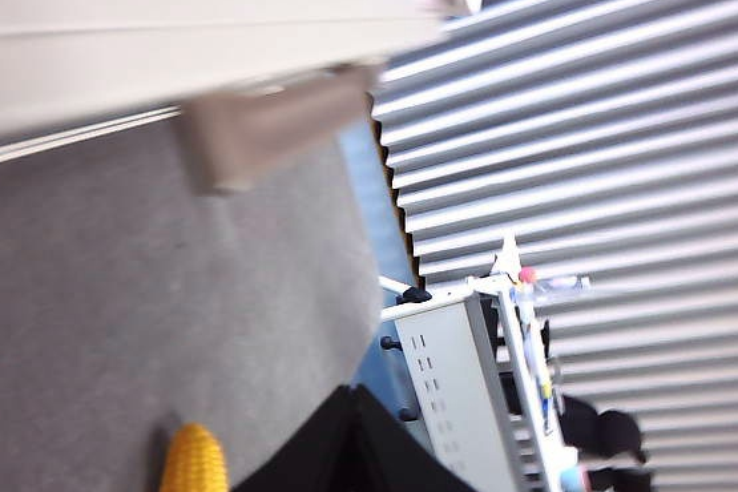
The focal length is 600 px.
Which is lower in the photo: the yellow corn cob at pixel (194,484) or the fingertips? the yellow corn cob at pixel (194,484)
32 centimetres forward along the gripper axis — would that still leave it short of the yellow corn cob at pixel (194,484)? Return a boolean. false
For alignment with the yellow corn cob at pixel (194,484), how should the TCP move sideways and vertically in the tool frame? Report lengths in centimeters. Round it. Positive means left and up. 10, -17
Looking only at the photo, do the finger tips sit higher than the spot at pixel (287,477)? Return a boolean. true
